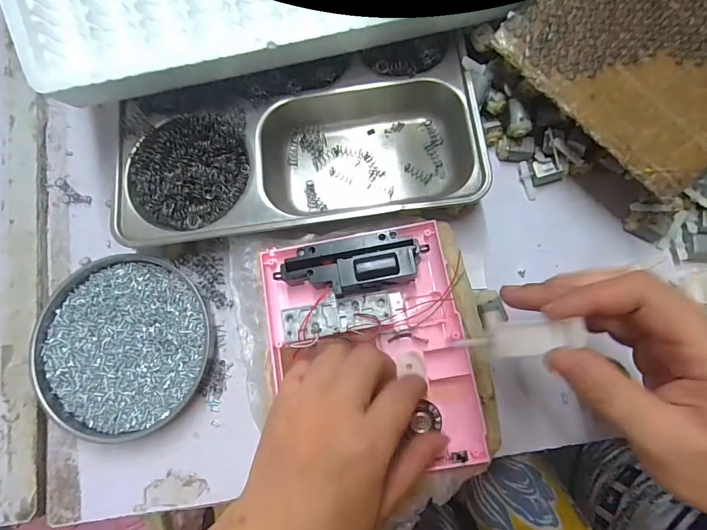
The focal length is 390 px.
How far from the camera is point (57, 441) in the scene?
310mm

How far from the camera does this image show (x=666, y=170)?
0.847 feet

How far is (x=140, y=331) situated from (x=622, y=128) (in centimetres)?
38.6

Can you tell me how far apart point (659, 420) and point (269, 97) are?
1.024ft

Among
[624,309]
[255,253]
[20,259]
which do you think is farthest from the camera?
[20,259]

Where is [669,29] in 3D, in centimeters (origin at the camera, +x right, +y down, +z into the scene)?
(21.2, -15.8, 26.3)

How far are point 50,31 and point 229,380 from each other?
277mm

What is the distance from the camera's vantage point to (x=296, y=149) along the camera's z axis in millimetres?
332

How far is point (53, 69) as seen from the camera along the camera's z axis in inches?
10.50

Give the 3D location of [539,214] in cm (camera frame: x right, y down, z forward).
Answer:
(15.2, -4.2, 32.1)

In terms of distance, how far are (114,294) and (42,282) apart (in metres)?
0.072

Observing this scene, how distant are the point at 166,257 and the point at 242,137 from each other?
116 mm

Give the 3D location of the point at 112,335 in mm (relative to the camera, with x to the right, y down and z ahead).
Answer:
(-193, 57, 313)

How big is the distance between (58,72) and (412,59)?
9.97 inches

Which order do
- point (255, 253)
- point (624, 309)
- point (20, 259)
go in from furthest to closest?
point (20, 259), point (255, 253), point (624, 309)

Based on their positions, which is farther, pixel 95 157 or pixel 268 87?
pixel 95 157

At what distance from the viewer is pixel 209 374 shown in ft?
1.020

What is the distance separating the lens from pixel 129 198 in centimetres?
30.5

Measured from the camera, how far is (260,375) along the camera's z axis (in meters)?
0.273

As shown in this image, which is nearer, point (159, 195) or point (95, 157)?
point (159, 195)

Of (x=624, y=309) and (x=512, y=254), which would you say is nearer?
(x=624, y=309)

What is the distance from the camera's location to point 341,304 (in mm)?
280

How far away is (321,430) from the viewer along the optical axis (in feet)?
0.677
